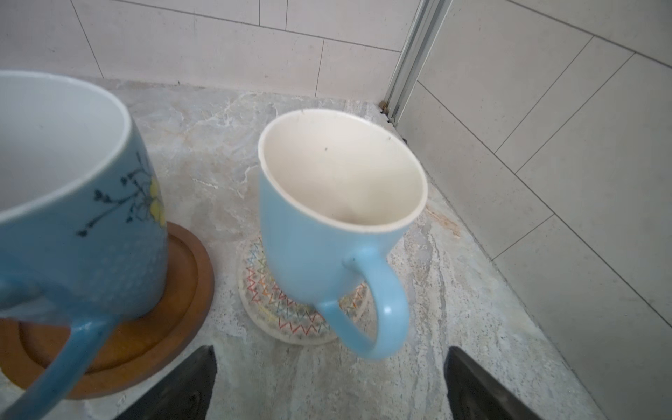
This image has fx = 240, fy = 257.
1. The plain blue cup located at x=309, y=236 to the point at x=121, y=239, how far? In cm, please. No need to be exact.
~7 centimeters
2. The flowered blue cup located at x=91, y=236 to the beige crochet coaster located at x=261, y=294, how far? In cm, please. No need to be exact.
~11 centimeters
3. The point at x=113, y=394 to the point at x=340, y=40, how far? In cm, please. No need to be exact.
~46 centimeters
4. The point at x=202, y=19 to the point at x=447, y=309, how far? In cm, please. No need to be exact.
~44 centimeters
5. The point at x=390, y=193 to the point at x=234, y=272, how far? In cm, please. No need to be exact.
~13 centimeters
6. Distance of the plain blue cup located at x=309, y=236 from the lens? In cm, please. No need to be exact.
~10 centimeters
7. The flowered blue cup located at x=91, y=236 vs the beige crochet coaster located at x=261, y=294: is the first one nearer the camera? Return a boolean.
true
